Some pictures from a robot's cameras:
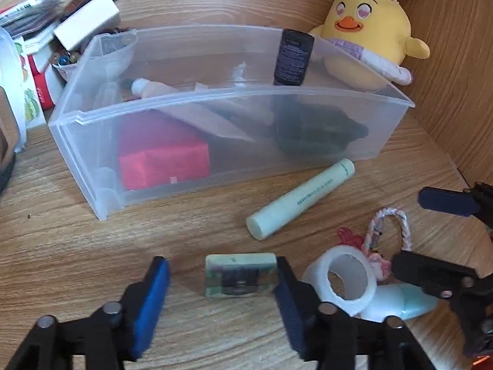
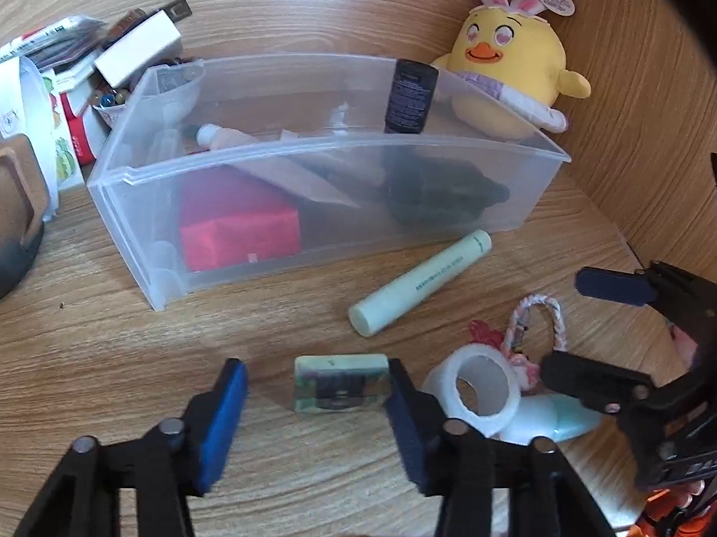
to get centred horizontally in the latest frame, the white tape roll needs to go left.
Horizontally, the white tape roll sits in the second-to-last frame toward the right.
